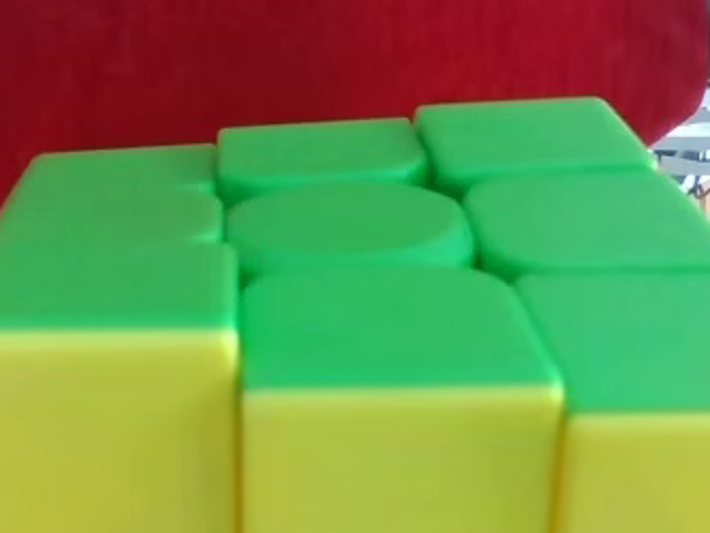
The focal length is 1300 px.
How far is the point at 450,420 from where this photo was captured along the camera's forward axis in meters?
0.070

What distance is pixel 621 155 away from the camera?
10.6 centimetres

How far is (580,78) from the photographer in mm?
710

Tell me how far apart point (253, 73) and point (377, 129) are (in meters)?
0.366

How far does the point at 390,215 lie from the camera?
9.3cm

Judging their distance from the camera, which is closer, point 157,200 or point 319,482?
point 319,482

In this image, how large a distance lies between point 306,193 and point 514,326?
0.083 feet

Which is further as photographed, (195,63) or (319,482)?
(195,63)

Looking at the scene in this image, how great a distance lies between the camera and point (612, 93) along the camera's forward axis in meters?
0.747

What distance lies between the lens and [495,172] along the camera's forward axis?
0.103 m

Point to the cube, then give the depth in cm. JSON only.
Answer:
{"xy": [388, 437], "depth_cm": 7.0}

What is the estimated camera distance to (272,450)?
70 millimetres

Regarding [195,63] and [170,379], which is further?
[195,63]

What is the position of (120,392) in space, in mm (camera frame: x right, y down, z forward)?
(-13, 7, 71)

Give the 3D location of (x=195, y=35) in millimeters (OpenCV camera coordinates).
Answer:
(-54, -79, 445)

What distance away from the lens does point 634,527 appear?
7.3cm

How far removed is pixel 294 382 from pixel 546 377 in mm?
14

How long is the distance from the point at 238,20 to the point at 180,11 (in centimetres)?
3.1
